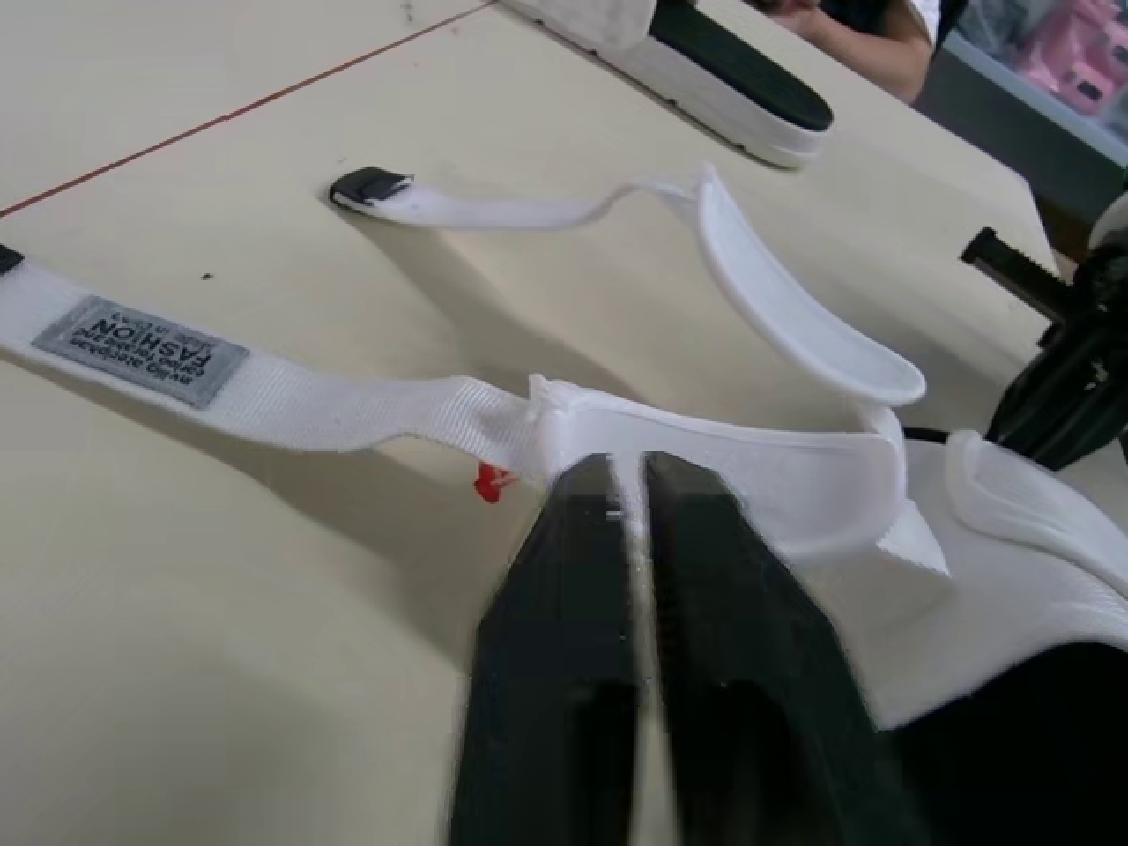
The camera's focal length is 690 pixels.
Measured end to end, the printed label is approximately 4 cm.
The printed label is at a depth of 14 cm.
